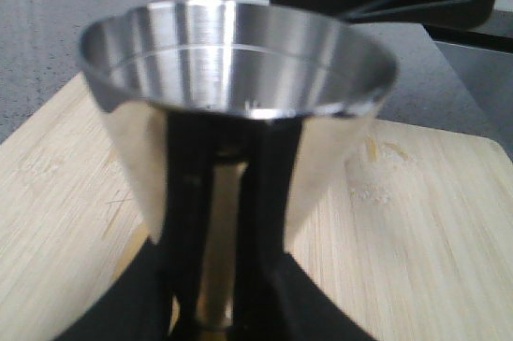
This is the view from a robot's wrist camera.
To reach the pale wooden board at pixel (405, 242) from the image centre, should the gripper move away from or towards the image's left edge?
away from
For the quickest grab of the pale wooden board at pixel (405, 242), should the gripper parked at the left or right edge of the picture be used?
right
